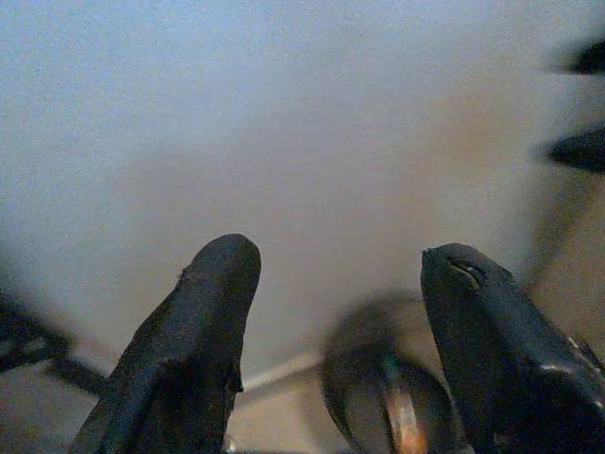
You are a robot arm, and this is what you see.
Input: I need to know: is point column 230, row 62 over 20 inches from the camera?
[1] Yes [2] No
Output: [2]
Input: How far back from the lens is point column 16, row 340?
[1] 4.1 inches [2] 7.4 inches [3] 2.2 inches [4] 13.6 inches
Output: [4]
Input: Say which is nearer to the lens: point column 353, row 136 or point column 41, row 41.
[1] point column 41, row 41 [2] point column 353, row 136
Output: [1]
Input: Estimate the camera's range to point column 501, row 282.
[1] 1.1 inches [2] 2.9 inches [3] 1.8 inches
Output: [2]
Input: What is the distance between the camera and point column 300, row 157?
[1] 34.6 inches [2] 23.2 inches [3] 15.5 inches
Output: [3]
Input: Depth to point column 266, row 33, please.
[1] 47.3 inches [2] 29.3 inches [3] 18.2 inches [4] 11.3 inches
Output: [4]
